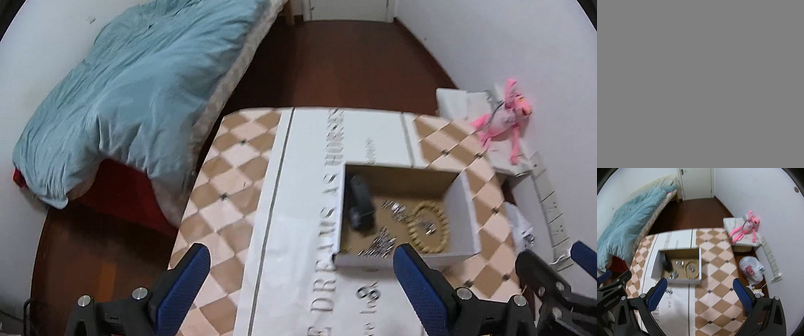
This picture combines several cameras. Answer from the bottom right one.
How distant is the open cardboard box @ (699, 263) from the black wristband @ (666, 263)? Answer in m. 0.136 meters
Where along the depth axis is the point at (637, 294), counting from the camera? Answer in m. 0.263 meters
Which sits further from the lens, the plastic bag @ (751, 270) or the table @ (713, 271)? The plastic bag
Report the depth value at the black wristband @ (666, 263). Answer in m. 0.292 meters
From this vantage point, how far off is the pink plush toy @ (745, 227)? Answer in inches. 27.4 inches
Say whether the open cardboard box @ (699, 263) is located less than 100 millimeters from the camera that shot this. No
